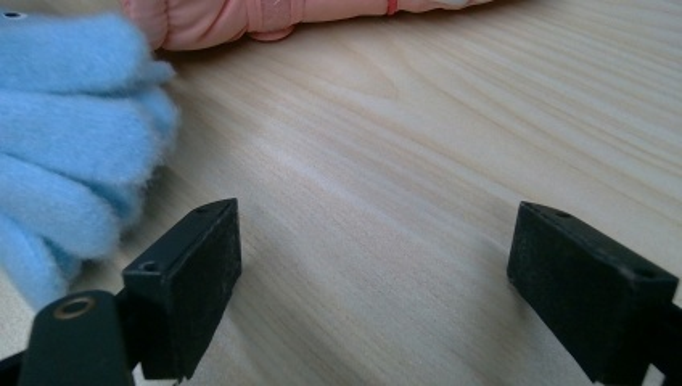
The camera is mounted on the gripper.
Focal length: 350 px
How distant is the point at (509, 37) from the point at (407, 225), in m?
0.104 meters
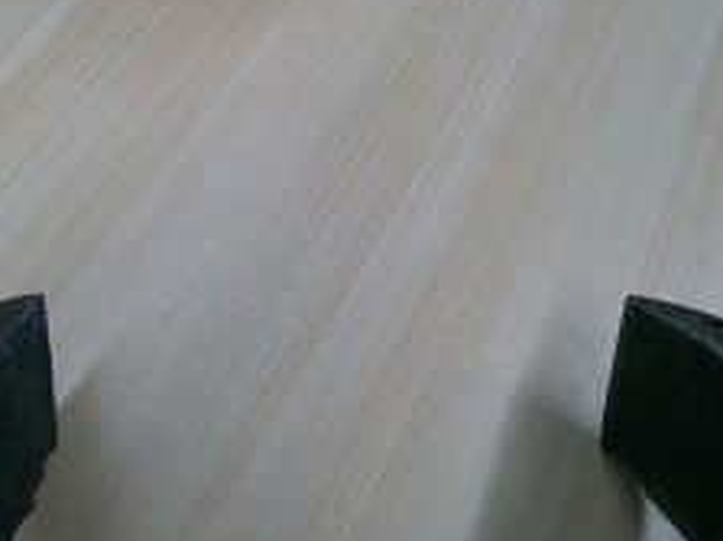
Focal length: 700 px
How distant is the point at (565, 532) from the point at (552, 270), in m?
0.042 meters
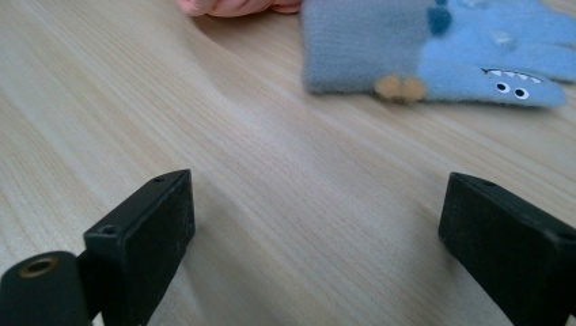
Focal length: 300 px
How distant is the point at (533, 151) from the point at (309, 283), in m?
0.104 meters
